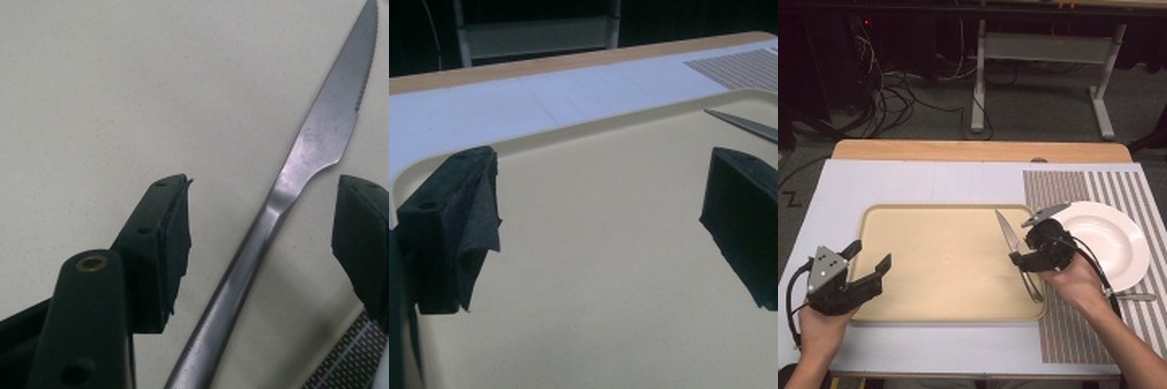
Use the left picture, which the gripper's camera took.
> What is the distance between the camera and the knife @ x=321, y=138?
14.6 cm
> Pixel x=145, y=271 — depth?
7.4 cm
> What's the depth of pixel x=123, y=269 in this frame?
7.0 cm
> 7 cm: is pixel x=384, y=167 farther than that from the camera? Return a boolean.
true
